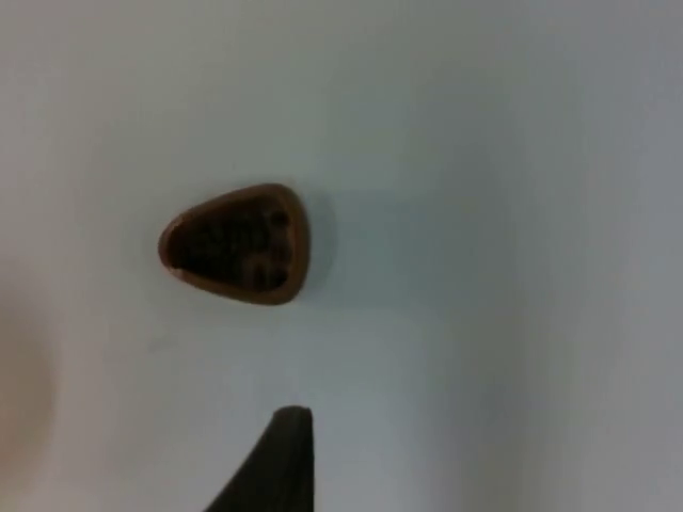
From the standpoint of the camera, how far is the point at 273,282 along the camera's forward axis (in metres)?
0.407

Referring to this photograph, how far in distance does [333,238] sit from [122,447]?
18.8 cm

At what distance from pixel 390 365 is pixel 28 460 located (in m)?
0.238

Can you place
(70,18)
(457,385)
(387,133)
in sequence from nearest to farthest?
1. (457,385)
2. (387,133)
3. (70,18)

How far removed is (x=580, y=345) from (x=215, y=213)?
0.781 ft

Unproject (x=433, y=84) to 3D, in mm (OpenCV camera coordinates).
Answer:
(62, -126, 432)

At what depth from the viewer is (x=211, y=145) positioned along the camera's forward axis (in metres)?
0.441

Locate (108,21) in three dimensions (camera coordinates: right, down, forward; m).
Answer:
(-0.165, -0.180, 0.467)

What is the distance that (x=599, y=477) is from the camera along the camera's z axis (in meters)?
0.379

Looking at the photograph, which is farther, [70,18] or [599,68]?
[70,18]

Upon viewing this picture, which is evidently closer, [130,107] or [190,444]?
[190,444]

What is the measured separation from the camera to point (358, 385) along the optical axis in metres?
0.403

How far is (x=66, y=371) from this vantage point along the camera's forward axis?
16.75 inches

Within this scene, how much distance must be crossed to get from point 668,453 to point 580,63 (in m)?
0.246

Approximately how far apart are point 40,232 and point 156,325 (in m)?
0.106

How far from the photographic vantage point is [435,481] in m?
0.389

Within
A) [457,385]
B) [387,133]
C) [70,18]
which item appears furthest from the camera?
[70,18]

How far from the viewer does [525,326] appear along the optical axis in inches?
15.67

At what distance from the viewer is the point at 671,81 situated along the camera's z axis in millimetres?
415

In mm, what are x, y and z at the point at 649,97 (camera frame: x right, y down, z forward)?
(195, -112, 414)

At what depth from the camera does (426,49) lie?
43.7 centimetres
